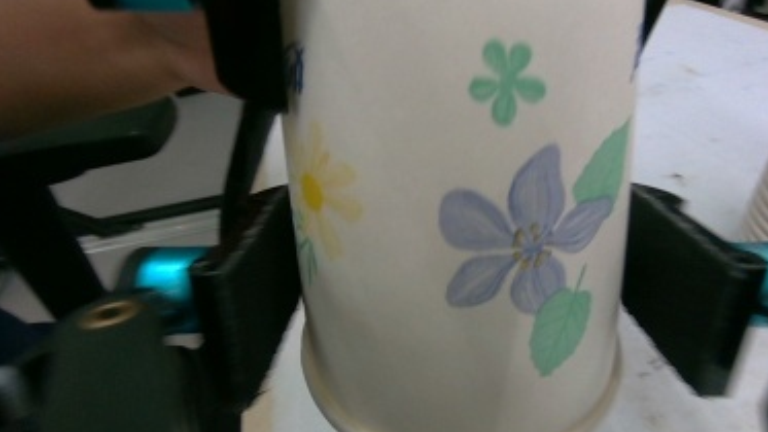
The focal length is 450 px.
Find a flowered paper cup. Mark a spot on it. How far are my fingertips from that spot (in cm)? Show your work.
Where the fingertips would meet: at (454, 262), depth: about 11.2 cm
Flowered paper cup: at (458, 122), depth: about 6.4 cm
Forward = object depth - fingertip depth = 6.4 - 11.2 = -4.8 cm
Right of the fingertips: about -0.3 cm
Down from the fingertips: about -2.3 cm
Straight-line distance = sqrt(forward^2 + right^2 + down^2) = sqrt((-4.8)^2 + (-0.3)^2 + (-2.3)^2) = 5.3 cm
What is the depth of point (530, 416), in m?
0.083
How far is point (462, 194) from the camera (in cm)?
6.8
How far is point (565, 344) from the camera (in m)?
0.081
